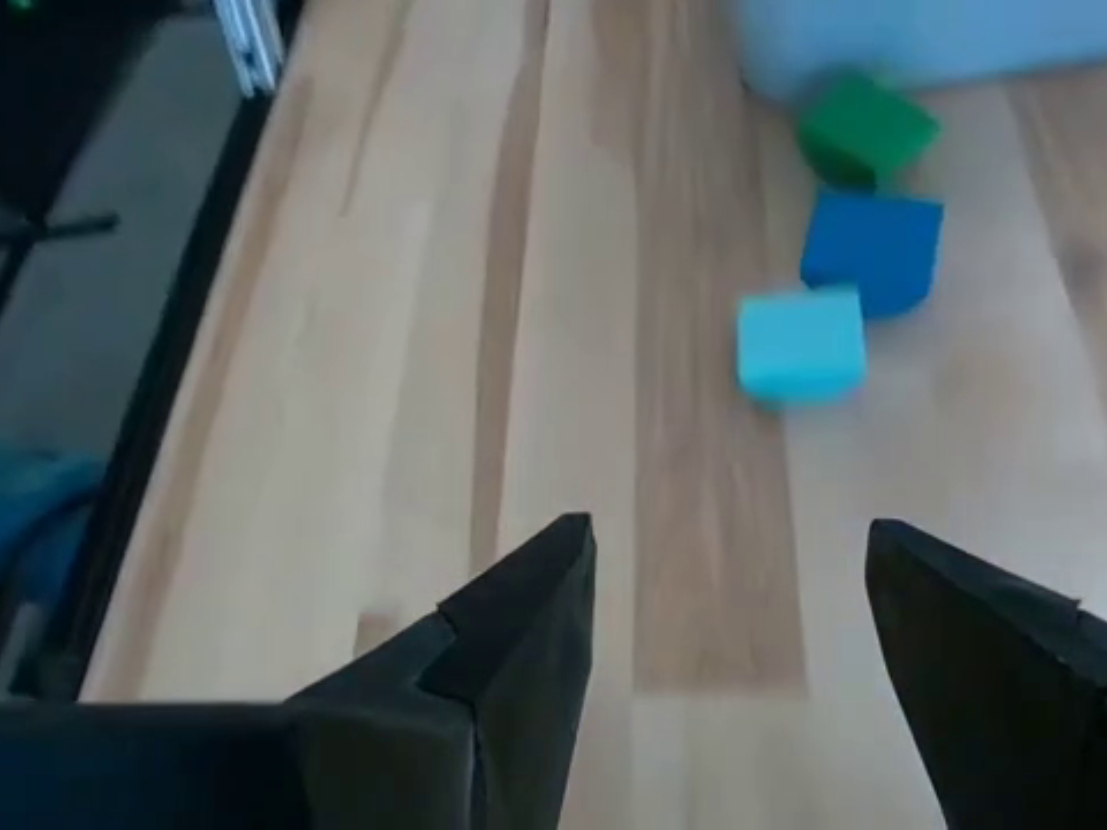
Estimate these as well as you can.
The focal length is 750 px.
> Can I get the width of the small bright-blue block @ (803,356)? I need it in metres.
0.035 metres
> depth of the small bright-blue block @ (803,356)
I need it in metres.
0.215 metres
